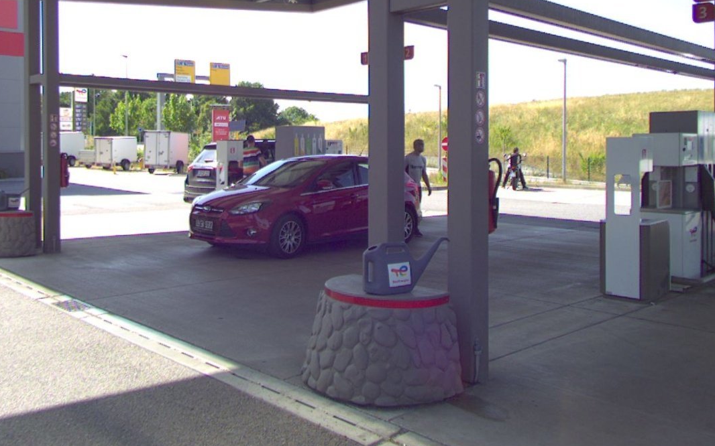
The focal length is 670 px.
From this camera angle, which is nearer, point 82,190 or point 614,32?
point 614,32

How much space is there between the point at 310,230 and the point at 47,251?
12.5 ft

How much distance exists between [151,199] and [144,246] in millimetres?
10262

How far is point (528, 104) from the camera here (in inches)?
2592

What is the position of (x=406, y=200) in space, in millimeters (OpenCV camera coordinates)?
(352, -163, 4981)

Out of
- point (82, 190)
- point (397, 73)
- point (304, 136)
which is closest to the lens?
point (397, 73)

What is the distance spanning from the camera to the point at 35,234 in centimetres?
900

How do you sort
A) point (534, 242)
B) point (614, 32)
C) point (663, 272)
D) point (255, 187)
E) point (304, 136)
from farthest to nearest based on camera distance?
point (304, 136), point (534, 242), point (255, 187), point (663, 272), point (614, 32)

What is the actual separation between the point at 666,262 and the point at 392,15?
172 inches

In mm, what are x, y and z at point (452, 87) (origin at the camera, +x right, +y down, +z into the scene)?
(621, -867, 4453)

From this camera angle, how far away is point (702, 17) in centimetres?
1089

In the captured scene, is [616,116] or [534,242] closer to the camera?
[534,242]

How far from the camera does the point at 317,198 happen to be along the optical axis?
979cm

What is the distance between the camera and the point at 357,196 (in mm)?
10323

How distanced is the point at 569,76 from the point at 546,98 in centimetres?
4795

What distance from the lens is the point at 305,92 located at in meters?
12.7

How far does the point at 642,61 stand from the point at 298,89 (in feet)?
20.5

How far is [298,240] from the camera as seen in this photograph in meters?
9.58

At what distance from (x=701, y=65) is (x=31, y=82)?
9575 millimetres

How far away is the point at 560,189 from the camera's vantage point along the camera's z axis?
2643 centimetres

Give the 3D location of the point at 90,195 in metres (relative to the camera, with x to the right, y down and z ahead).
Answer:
(-8.49, -0.80, 20.33)

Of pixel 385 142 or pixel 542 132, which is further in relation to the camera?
pixel 542 132

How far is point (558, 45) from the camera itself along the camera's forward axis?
22.3ft
